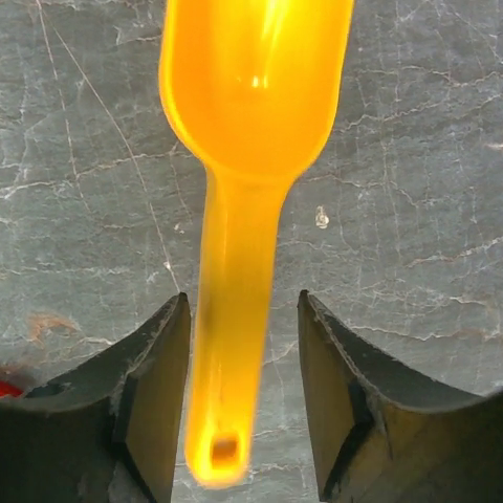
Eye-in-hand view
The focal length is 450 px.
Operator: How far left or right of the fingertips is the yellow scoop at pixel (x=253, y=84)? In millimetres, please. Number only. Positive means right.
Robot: 3
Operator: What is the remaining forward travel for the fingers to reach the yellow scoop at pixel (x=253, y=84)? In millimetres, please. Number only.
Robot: 45
